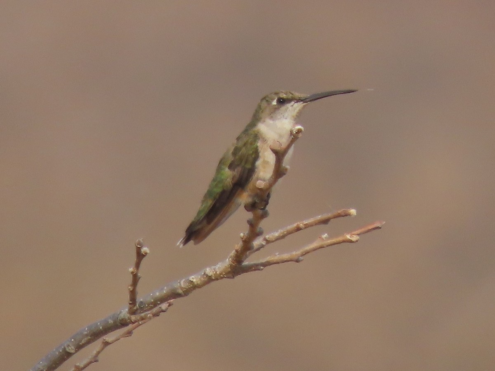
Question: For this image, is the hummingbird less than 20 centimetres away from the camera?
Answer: No.

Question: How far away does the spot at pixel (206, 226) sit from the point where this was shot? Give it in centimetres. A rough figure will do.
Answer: 28

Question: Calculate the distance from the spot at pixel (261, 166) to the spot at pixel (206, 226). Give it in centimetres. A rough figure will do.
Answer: 3

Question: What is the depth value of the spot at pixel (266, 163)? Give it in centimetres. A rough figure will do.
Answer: 27

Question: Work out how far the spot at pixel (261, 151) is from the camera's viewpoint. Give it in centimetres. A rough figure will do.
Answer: 28

